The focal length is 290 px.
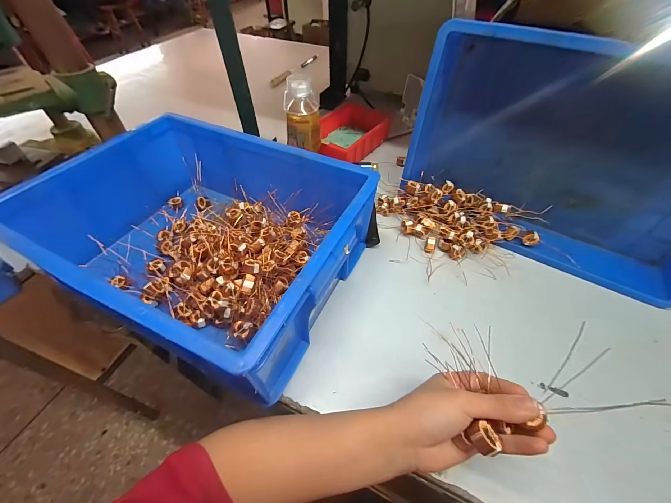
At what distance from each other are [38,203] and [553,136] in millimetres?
826

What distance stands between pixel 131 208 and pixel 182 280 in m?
0.209

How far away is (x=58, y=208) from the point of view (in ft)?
1.307

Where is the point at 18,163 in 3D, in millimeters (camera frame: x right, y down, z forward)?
(-646, -180, 584)

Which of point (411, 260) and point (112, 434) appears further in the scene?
point (112, 434)

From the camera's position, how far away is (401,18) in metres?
0.718

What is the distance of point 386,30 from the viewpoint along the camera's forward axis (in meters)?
0.753

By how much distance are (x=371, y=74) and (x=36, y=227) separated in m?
0.835

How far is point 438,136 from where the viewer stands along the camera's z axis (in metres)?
0.527

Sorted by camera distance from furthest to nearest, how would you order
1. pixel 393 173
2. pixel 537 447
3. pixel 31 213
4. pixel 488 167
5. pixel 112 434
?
pixel 112 434, pixel 393 173, pixel 488 167, pixel 31 213, pixel 537 447

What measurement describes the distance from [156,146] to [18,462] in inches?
43.97

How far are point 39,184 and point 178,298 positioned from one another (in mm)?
228

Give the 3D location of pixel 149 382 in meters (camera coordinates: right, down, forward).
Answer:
(-0.669, 0.471, 1.028)

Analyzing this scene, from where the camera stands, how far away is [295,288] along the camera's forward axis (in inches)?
10.72

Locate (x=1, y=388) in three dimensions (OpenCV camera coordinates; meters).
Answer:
(-1.180, 0.485, 1.010)

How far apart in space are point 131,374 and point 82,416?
0.165 meters

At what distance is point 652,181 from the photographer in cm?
40.0

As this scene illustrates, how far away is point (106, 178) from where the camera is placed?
45.2 cm

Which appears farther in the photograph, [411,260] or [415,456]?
[411,260]

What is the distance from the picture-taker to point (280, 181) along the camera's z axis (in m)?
0.482

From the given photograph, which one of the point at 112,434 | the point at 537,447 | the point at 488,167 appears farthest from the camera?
the point at 112,434

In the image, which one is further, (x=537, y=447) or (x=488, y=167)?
(x=488, y=167)

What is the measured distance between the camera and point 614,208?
464 millimetres
